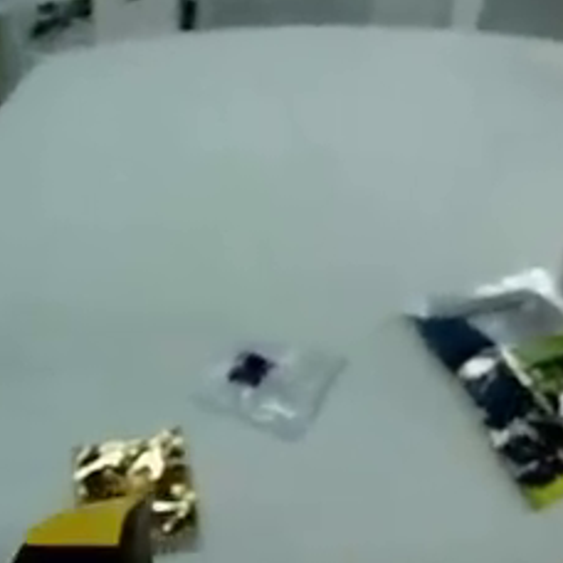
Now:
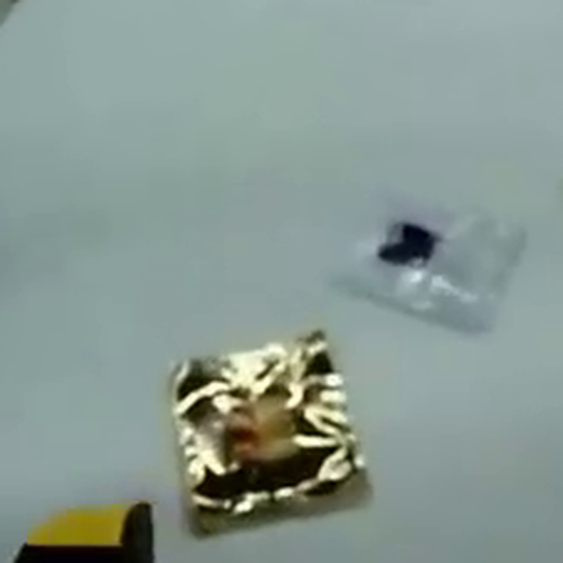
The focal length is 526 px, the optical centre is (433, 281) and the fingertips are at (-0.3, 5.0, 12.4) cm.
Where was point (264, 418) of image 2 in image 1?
[135, 487]
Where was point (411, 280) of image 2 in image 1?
[248, 397]
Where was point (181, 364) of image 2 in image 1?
[83, 446]
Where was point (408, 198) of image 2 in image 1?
[256, 333]
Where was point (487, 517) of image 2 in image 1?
out of view
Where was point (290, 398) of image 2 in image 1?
[153, 474]
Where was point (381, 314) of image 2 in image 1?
[224, 422]
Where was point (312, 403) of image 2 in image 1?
[168, 478]
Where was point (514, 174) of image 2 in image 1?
[347, 313]
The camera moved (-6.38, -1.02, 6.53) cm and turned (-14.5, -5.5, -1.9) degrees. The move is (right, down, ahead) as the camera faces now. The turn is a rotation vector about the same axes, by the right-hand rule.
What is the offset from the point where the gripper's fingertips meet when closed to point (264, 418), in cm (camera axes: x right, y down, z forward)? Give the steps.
Same point in image 1: (135, 487)
Lens distortion: too large to triangulate
Depth by eye ≈ 17.1 cm
Right of the camera ≈ -5.8 cm
Down from the camera ≈ 4.7 cm
Offset = (right, down, depth) − fingertips = (-5.8, 4.7, 17.1) − (-0.3, 5.0, 12.4) = (-5.5, -0.3, 4.7) cm
Between the fingers? no
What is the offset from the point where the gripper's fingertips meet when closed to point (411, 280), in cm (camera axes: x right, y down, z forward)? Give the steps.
Same point in image 1: (248, 397)
Lens distortion: too large to triangulate
Depth by eye ≈ 21.4 cm
Right of the camera = (x − centre x) × depth ÷ focal length = (411 − 433) × 21.4 ÷ 526 = -0.9 cm
Down from the camera = (y − centre y) × depth ÷ focal length = (280 − 281) × 21.4 ÷ 526 = 0.0 cm
Offset = (right, down, depth) − fingertips = (-0.9, 0.0, 21.4) − (-0.3, 5.0, 12.4) = (-0.6, -5.0, 9.0) cm
Between the fingers? no
